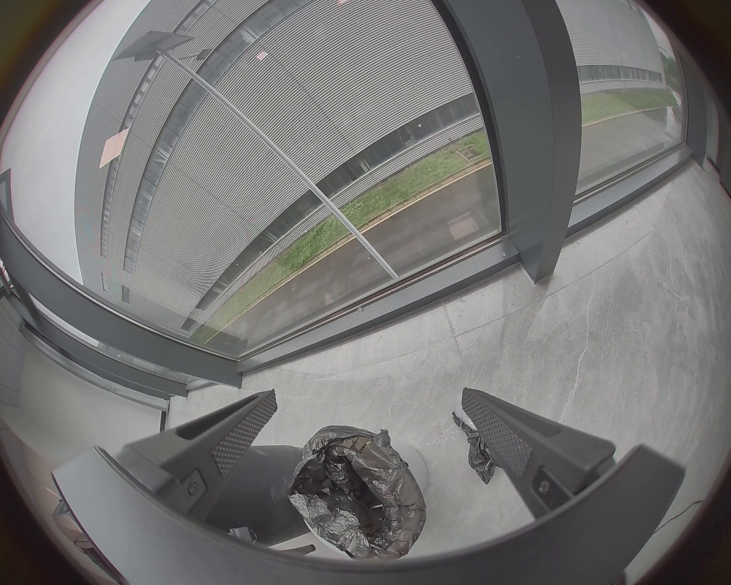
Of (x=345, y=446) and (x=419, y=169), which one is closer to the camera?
(x=345, y=446)

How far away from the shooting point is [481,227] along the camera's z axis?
18.82 inches

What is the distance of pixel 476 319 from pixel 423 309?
0.517 feet

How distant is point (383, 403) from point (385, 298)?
1.035ft

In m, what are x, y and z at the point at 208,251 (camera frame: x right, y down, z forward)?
(-0.405, -0.109, 0.424)

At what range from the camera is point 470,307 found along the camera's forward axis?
510 millimetres

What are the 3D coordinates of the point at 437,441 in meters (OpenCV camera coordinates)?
(0.181, 0.368, 0.407)

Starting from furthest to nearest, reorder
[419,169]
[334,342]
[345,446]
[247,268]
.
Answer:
[334,342] > [247,268] > [419,169] > [345,446]

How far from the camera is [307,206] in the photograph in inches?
15.21

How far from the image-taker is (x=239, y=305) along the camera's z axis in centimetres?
61.4

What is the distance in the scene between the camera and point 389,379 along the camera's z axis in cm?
55.2

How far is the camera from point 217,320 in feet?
2.17

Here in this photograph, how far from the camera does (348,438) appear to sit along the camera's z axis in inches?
9.45

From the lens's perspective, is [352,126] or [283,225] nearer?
[352,126]

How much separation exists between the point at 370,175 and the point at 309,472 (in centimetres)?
50.0

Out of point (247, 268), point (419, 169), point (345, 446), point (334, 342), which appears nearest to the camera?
point (345, 446)

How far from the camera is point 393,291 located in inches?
24.39

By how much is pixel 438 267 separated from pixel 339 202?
0.34 metres

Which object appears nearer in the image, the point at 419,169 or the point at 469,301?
the point at 419,169

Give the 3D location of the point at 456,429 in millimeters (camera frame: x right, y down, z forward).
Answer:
(223, 329, 399)

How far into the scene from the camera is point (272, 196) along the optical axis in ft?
1.16

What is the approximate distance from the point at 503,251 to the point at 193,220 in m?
0.79

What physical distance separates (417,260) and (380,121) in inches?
14.65
